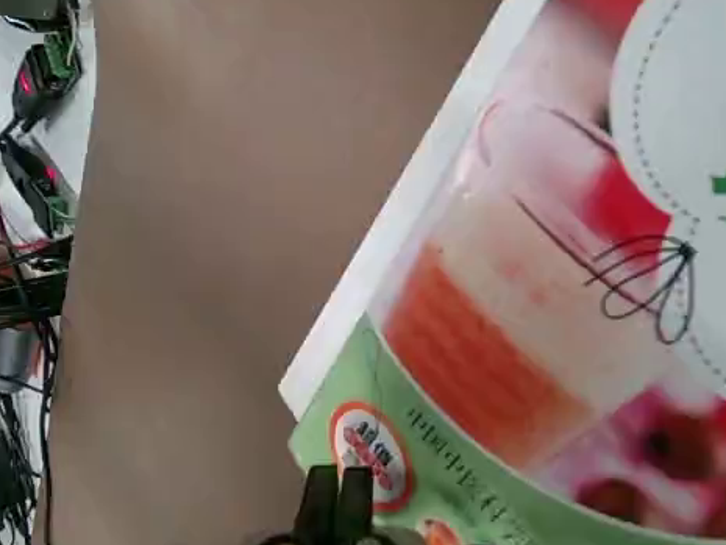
<question>Let me know the depth of the floral book at x=501, y=356.</question>
<answer>The camera depth at the floral book at x=501, y=356 is 5.3 inches.</answer>
<question>Let me know the depth of the spot at x=78, y=411.</question>
<answer>The camera depth at the spot at x=78, y=411 is 18.1 inches.</answer>
<question>Let me know the depth of the spot at x=601, y=525.</question>
<answer>The camera depth at the spot at x=601, y=525 is 4.9 inches.</answer>
<question>Let me know the depth of the spot at x=108, y=230.</question>
<answer>The camera depth at the spot at x=108, y=230 is 14.4 inches.</answer>
